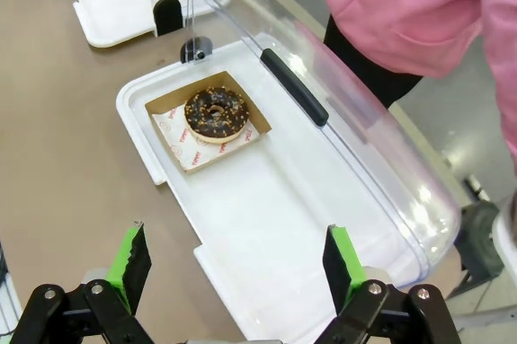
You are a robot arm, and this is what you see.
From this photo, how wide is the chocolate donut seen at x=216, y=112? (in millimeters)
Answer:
94 millimeters
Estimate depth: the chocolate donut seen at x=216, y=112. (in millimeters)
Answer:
477 millimeters
